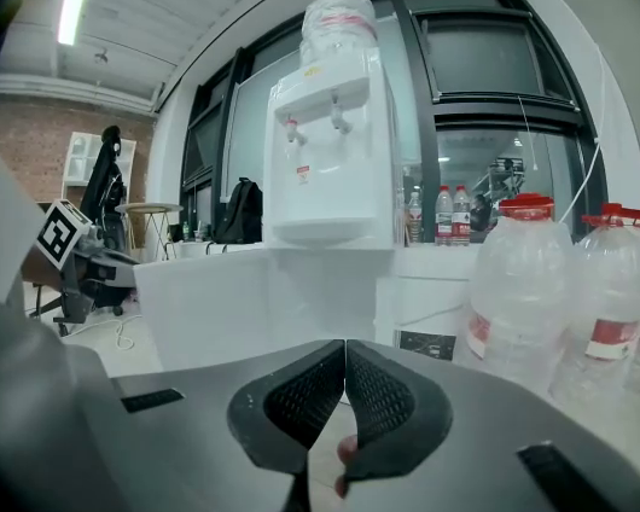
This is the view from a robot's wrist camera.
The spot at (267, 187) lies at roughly 413 mm from the camera.
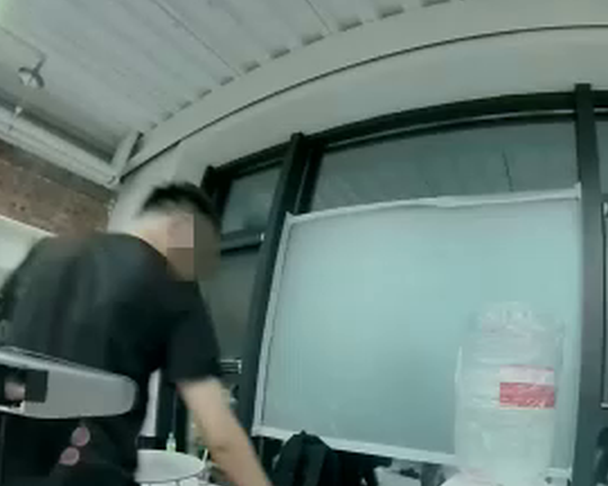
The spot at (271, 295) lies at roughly 2074 mm from the camera.
